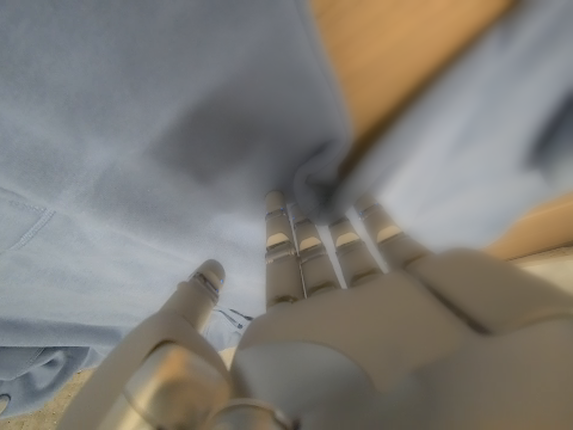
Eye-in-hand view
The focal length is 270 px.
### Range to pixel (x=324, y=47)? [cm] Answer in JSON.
{"estimate_cm": 11.4}

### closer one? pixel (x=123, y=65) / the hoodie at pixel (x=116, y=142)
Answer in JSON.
{"estimate": "pixel (x=123, y=65)"}

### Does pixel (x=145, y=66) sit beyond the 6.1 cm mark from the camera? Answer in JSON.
{"estimate": true}

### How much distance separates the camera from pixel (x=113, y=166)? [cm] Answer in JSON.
{"estimate_cm": 13.8}

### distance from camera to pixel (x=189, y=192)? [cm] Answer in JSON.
{"estimate_cm": 15.9}

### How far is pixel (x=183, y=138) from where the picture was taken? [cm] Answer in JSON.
{"estimate_cm": 13.2}

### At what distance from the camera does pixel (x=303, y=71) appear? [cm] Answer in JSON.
{"estimate_cm": 11.7}

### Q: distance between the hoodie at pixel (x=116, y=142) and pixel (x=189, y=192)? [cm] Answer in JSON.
{"estimate_cm": 4.4}

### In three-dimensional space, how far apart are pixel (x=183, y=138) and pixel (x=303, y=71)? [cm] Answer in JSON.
{"estimate_cm": 6.5}

